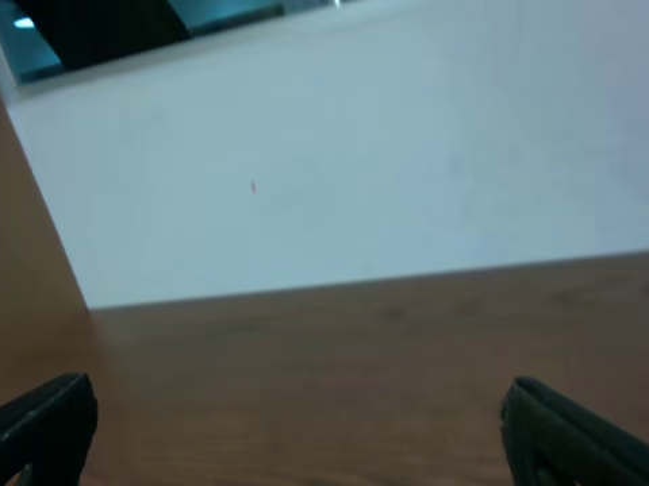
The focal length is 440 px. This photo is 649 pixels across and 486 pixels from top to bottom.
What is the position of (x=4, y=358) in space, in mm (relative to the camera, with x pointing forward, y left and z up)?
(598, 461, -167)

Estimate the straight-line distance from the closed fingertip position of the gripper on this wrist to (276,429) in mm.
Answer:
344

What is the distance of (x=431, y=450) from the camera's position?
35.8 centimetres

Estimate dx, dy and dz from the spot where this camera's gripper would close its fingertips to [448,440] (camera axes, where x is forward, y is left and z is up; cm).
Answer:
(27.0, -10.8, -12.8)

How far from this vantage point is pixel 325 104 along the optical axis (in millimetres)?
564

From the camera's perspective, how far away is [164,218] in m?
0.663

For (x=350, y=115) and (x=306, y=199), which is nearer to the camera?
(x=350, y=115)

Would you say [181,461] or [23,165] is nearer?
[181,461]

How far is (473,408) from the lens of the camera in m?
0.392

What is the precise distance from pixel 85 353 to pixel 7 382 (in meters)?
0.104

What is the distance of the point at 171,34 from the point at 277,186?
0.835 ft

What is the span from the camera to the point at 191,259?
0.683 metres

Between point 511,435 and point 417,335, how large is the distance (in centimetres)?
42.7

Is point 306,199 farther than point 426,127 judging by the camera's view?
Yes

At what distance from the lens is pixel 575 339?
45.3cm

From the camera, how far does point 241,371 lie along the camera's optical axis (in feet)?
1.642

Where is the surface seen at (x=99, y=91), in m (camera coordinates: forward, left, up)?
(0.606, 0.323, 0.218)

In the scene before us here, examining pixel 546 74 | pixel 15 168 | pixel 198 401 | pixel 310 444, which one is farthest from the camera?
pixel 15 168

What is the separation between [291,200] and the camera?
62.0cm

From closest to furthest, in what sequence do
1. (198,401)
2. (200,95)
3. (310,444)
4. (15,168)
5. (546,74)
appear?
1. (310,444)
2. (198,401)
3. (546,74)
4. (200,95)
5. (15,168)

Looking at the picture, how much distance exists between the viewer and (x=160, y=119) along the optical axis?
60.7 centimetres

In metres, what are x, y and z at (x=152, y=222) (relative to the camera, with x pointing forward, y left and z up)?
(0.669, 0.270, 0.033)

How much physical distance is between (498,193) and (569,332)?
19.1 cm

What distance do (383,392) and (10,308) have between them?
557 millimetres

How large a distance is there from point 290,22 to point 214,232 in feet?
1.019

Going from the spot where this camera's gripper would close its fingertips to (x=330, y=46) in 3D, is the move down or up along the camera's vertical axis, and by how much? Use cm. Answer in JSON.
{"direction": "up", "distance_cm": 27.5}

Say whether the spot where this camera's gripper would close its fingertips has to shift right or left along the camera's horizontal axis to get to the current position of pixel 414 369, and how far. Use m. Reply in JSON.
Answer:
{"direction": "right", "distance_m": 0.098}
